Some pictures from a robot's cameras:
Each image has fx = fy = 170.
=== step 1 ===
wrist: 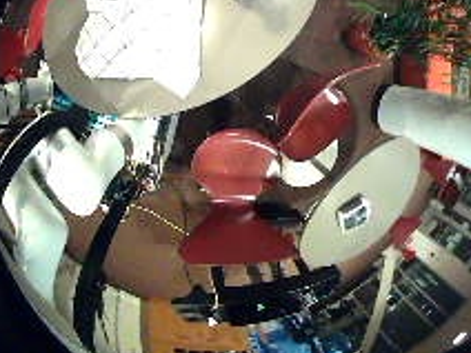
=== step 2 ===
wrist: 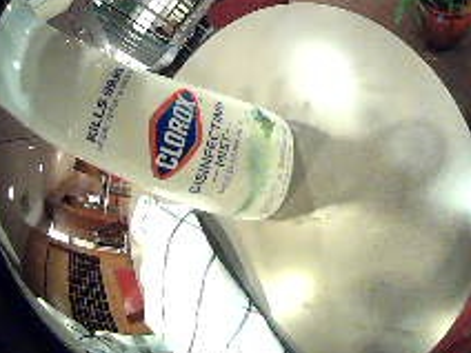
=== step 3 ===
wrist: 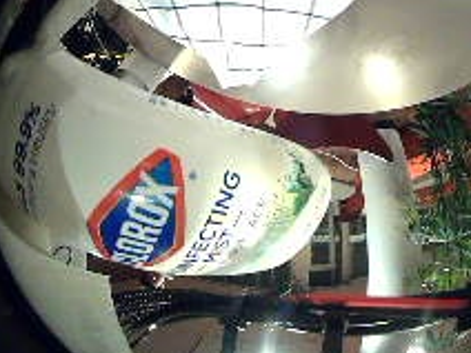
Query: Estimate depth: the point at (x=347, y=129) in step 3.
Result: It's about 18.4 in away.
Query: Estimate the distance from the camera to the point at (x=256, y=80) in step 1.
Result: Around 39.8 in.
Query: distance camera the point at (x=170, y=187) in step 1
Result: Estimated at 54.3 in.
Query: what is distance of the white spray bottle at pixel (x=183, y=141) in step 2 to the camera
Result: I'd estimate 3.2 in.
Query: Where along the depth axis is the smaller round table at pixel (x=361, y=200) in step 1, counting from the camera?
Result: 24.6 in or so.
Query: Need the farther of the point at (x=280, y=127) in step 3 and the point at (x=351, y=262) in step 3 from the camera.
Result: The point at (x=351, y=262) in step 3 sits farther back.
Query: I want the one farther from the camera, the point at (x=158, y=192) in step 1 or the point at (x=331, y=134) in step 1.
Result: My answer is the point at (x=158, y=192) in step 1.
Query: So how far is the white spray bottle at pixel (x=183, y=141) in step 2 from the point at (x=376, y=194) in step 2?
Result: Around 5.0 in, point to point.
